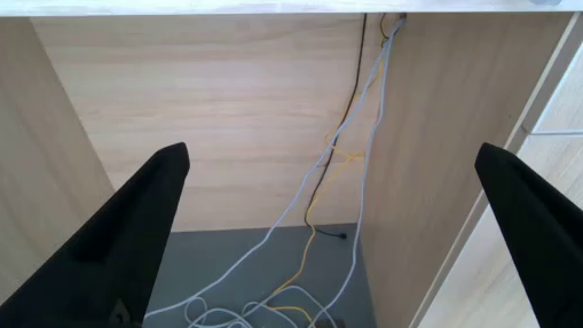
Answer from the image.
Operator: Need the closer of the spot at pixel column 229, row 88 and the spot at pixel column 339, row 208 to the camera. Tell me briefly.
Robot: Looks like the spot at pixel column 229, row 88.
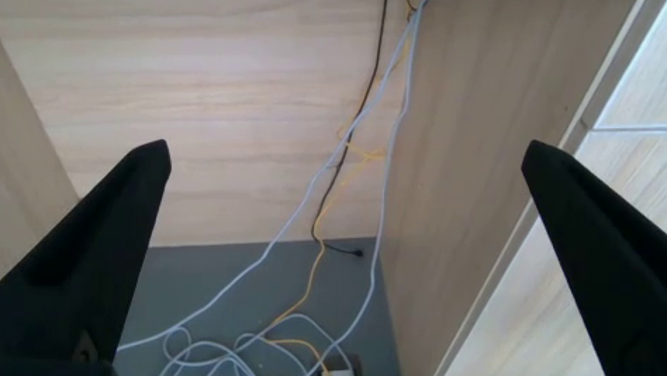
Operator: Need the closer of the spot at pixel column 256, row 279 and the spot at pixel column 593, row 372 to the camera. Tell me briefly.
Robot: Looks like the spot at pixel column 593, row 372.
